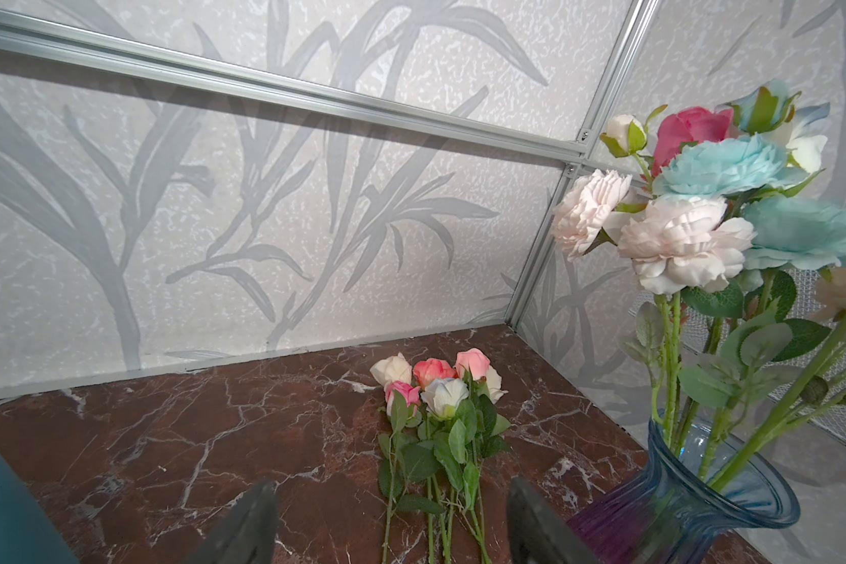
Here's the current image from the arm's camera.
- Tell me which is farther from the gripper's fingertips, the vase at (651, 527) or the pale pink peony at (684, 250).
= vase
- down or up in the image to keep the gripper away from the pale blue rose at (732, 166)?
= down
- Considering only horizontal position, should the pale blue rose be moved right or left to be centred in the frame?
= left
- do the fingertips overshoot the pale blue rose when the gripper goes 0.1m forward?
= no
